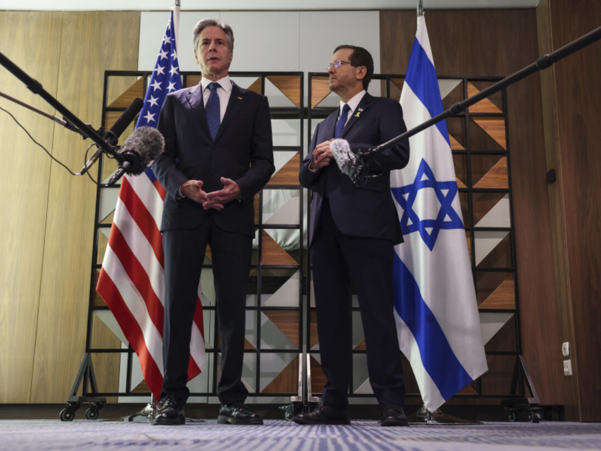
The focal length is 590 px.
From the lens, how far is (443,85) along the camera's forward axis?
3547 mm

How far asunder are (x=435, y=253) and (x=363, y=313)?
2.53ft

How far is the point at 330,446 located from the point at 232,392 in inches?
45.5

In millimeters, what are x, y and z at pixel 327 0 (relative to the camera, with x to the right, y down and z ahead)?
(173, -1438, 3789)

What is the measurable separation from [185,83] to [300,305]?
4.72ft

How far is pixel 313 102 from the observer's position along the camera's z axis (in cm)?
341

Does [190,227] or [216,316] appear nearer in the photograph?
[190,227]

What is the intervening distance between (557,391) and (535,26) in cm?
224

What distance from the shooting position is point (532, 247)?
348 cm

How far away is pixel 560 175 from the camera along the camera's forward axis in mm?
3307

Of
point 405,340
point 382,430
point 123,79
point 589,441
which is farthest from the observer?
point 123,79

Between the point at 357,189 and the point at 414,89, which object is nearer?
the point at 357,189

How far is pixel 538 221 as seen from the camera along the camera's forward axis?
351cm

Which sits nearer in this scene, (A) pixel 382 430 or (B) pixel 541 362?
(A) pixel 382 430

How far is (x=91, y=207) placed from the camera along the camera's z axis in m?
3.62

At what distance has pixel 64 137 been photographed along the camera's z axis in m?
3.74

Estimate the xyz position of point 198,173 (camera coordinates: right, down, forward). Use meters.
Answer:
(-0.41, -0.21, 2.43)

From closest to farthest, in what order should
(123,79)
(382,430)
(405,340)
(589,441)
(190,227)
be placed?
1. (589,441)
2. (382,430)
3. (190,227)
4. (405,340)
5. (123,79)

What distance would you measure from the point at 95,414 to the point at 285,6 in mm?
2685

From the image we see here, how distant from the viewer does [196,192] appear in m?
2.29

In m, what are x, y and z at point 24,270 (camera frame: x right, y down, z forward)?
(-1.66, 0.27, 3.59)

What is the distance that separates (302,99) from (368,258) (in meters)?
1.36

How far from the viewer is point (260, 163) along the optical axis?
2482 millimetres
